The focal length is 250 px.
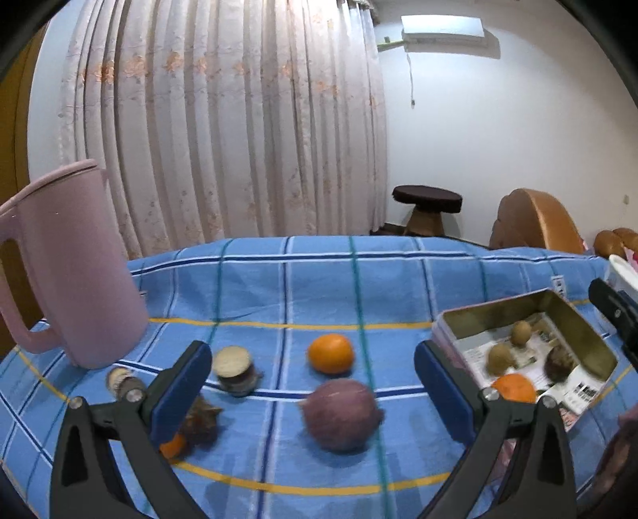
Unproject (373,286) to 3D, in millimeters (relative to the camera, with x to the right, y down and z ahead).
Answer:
(65, 14, 253)

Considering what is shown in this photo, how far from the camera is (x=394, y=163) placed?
7.184 feet

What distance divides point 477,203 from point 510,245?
2.892 ft

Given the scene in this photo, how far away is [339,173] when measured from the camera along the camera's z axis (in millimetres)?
1637

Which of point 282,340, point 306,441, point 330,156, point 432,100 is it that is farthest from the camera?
point 432,100

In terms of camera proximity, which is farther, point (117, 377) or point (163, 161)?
point (163, 161)

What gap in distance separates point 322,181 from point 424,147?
1.298m

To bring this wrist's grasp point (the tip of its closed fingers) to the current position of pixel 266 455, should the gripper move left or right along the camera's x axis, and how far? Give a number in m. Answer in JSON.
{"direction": "left", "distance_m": 0.030}

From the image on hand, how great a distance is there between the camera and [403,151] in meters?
2.085

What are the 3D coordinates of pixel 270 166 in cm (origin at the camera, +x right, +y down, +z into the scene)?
(-20.9, -54.7, 115.3)

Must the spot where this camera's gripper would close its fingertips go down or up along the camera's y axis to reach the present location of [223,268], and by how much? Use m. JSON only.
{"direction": "up", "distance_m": 0.040}

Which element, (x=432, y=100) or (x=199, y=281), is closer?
(x=199, y=281)

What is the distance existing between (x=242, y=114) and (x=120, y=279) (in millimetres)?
988

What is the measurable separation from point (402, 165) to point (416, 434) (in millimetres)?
2490

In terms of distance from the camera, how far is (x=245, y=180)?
3.382ft

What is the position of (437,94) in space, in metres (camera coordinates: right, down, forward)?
(1.177, -1.682, 1.602)

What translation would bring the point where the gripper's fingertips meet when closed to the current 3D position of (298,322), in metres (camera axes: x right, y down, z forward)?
(-0.013, 0.016, 0.115)

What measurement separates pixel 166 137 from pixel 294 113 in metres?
0.692

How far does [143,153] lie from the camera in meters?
0.616

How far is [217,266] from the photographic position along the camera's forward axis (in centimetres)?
27.7

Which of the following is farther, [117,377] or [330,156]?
[330,156]

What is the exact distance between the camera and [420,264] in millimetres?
253

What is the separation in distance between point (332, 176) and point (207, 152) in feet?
3.027

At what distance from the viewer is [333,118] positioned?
140.5 centimetres

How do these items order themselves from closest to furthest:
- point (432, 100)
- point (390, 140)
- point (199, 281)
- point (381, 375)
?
1. point (381, 375)
2. point (199, 281)
3. point (432, 100)
4. point (390, 140)

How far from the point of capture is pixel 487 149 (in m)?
1.594

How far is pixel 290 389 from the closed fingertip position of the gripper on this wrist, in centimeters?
8.3
